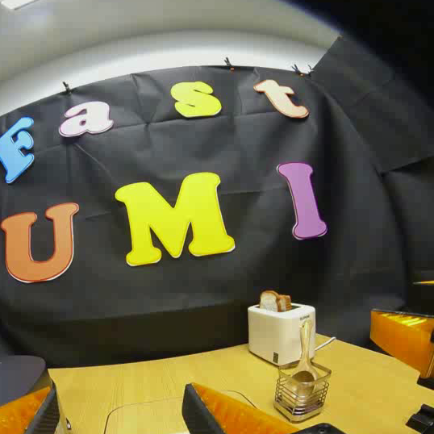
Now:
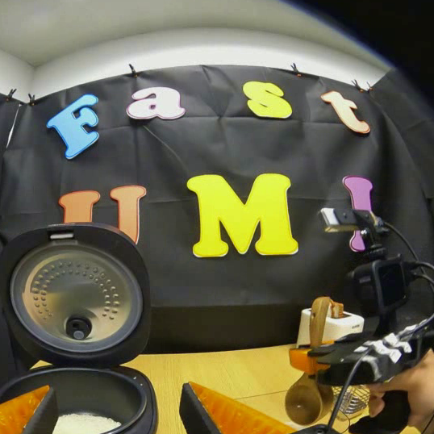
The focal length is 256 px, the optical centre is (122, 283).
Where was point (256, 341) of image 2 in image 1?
[203, 344]
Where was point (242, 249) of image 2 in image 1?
[175, 253]
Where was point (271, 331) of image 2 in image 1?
[217, 333]
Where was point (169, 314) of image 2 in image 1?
[111, 324]
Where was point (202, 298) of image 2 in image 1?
[141, 306]
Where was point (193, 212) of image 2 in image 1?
[123, 222]
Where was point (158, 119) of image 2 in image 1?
[87, 134]
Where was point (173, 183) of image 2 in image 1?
[103, 196]
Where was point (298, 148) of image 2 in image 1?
[229, 143]
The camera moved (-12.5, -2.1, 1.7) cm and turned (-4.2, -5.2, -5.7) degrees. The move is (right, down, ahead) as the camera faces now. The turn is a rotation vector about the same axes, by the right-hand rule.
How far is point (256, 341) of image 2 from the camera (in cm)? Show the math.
Same point in image 1: (203, 344)
Lens distortion: too large to triangulate
Depth by eye ≈ 75.0 cm
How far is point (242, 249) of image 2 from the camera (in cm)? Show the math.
Same point in image 1: (175, 253)
Lens distortion: too large to triangulate
Depth by eye ≈ 71.6 cm
